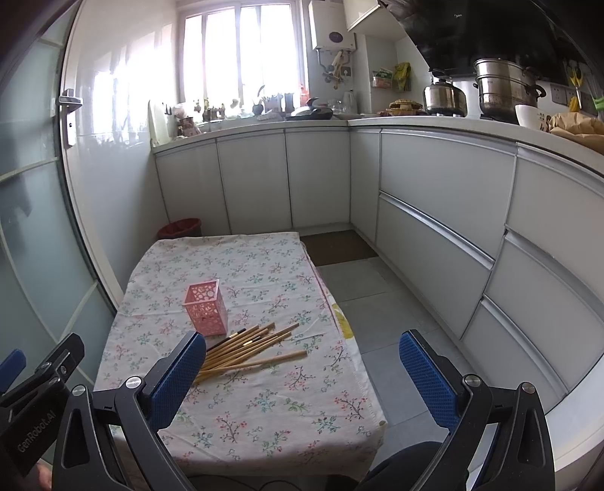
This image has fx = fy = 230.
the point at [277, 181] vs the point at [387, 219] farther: the point at [277, 181]
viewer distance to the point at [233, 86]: 1.41 m
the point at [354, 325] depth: 0.89 m
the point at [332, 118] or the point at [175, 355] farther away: the point at [332, 118]
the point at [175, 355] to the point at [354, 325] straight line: 0.87 m
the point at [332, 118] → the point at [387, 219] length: 0.82 m
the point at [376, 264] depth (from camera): 1.25 m
